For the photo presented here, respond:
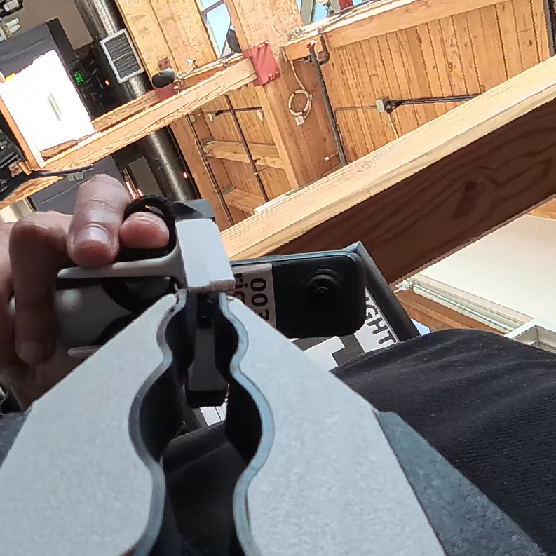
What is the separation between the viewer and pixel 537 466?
28.4 cm

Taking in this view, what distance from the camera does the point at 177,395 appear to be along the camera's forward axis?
10.9cm

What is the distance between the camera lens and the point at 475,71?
13.455 feet

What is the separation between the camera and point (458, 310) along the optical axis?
336.3cm

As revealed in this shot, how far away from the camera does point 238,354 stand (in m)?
0.111

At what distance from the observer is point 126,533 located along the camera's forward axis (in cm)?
6.8

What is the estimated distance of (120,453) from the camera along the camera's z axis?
0.082 meters

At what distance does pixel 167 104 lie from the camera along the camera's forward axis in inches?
202.44
